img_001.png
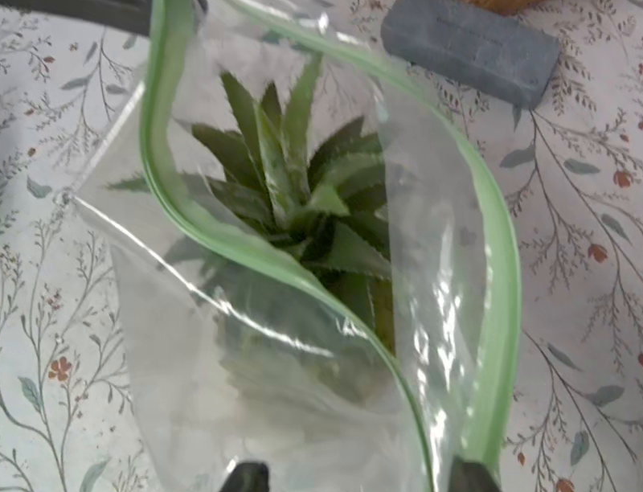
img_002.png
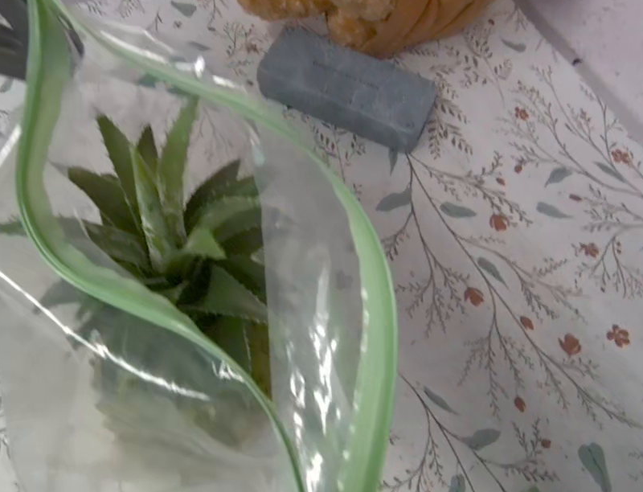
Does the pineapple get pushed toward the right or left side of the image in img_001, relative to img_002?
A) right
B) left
A

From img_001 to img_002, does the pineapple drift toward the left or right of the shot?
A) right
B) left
B

